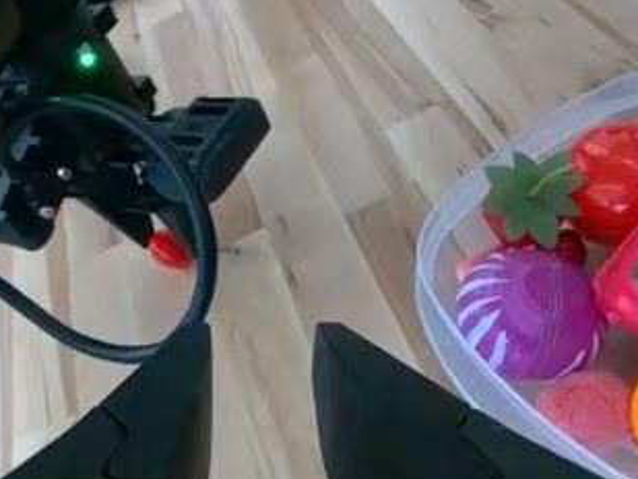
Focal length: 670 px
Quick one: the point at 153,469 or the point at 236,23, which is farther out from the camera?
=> I'd go with the point at 236,23.
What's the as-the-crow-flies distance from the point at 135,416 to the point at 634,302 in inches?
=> Roughly 8.4 inches.
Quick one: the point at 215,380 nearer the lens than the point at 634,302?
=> no
